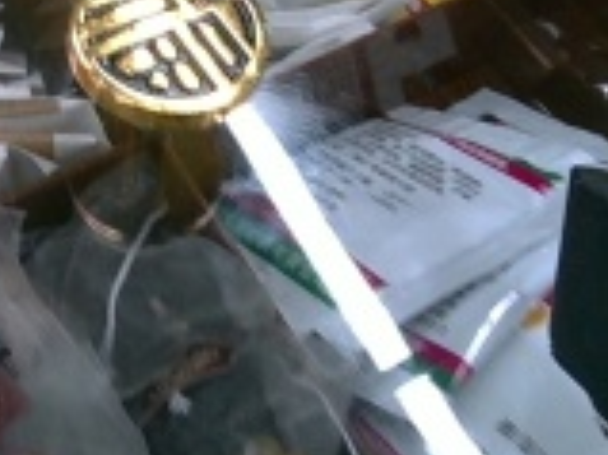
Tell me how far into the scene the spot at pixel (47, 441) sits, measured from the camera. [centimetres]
12.8

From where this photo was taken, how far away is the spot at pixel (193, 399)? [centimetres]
14.0

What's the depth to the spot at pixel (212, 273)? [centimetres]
14.7

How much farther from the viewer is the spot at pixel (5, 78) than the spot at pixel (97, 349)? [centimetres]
3.2

